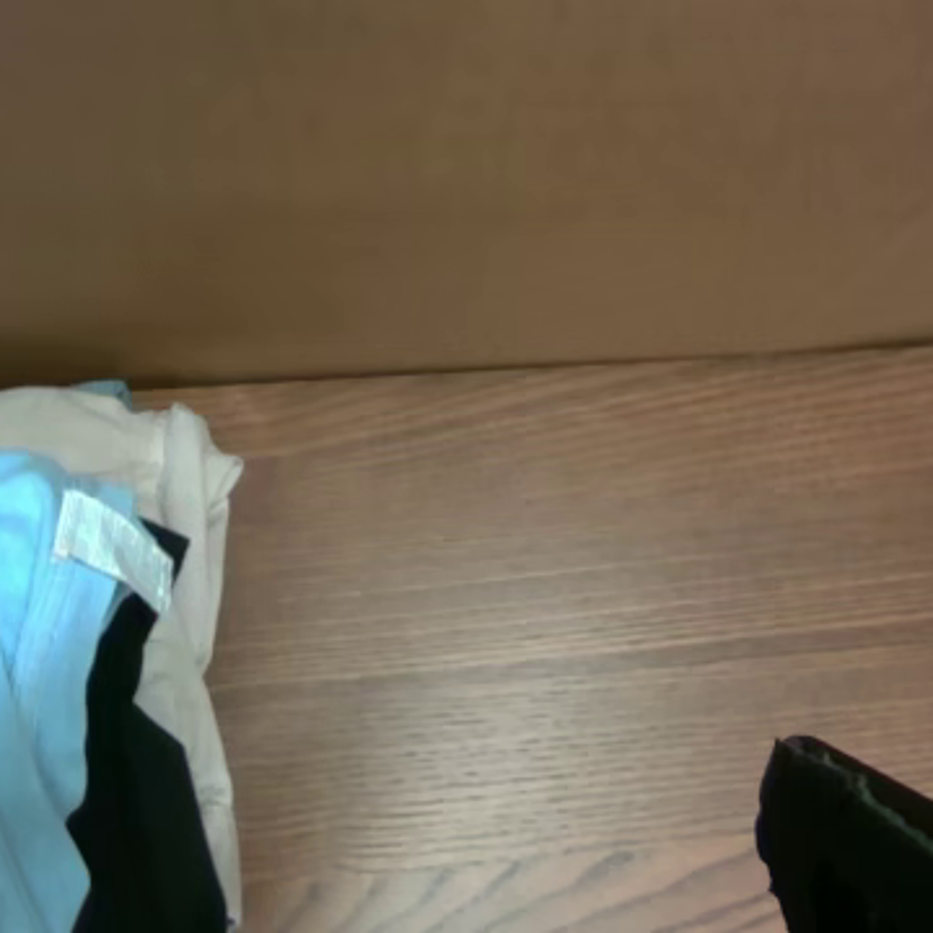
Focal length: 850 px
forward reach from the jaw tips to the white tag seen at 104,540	16.8 centimetres
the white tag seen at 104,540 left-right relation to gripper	left
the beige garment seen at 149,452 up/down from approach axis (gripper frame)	9.0 centimetres down
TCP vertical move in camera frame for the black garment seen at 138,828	down
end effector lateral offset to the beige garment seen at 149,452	9.8 centimetres left
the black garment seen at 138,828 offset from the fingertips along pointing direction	13.2 centimetres
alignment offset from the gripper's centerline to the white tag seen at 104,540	8.5 centimetres left, 7.1 centimetres down
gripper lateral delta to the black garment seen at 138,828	7.6 centimetres left
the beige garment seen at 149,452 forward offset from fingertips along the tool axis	27.7 centimetres
